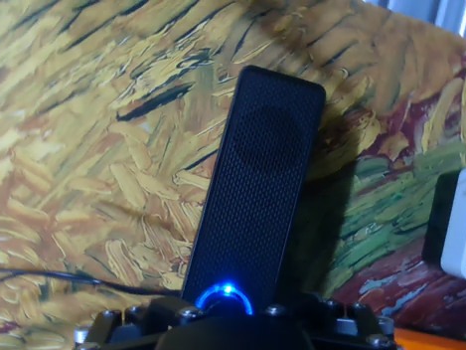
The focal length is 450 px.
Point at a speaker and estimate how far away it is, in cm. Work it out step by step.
Position in the image: (272, 123)
Edges: (227, 297), (285, 75)
Size in pixels = √((285 − 227)² + (297 − 75)²) = 229 px
Physical size ≈ 14.5 cm
Distance from the camera = focal length × physical size ÷ size in pixels = 450 × 14.5 ÷ 229 = 28.5 cm
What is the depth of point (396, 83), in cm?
33.8
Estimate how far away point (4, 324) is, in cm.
33.2
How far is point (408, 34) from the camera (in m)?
0.340
